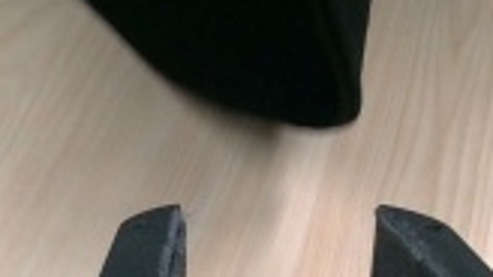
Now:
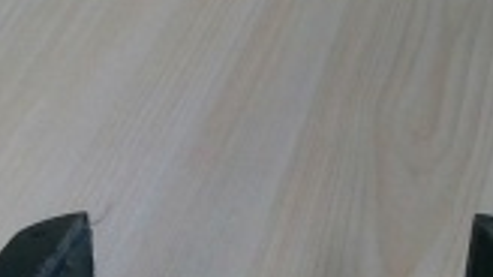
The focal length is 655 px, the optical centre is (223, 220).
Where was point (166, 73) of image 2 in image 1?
[180, 171]
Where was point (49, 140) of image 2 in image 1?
[73, 241]
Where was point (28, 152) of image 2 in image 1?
[54, 254]
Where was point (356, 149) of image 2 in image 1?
[359, 245]
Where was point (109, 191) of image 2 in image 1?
out of view
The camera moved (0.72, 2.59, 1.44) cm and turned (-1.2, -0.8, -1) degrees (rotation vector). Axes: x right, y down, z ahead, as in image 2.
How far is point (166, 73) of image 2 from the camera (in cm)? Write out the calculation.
Match in image 1: (180, 171)
Lens distortion: small
Corrected for the turn = (180, 171) rotated by (1.2, 0.8, 1) degrees = (190, 157)
Shift in y = 157 - 73 = 84 px
Pixels from centre = 157 - 220 = -63 px
Depth = (focal length * move down - pixels from centre * move ahead) / shift = (655 * 2.59 - (-63) * 1.44) / 84 = (1696.45 - (-90.72)) / 84 = 1787.17 / 84 = 21.3 cm
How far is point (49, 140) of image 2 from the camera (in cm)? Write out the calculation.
Match in image 1: (73, 241)
Lens distortion: small
Corrected for the turn = (73, 241) rotated by (1.2, 0.8, 1) degrees = (82, 225)
Shift in y = 225 - 140 = 85 px
Pixels from centre = 225 - 220 = 5 px
Depth = (focal length * move down - pixels from centre * move ahead) / shift = (655 * 2.59 - 5 * 1.44) / 85 = (1696.45 - 7.2) / 85 = 1689.25 / 85 = 19.9 cm
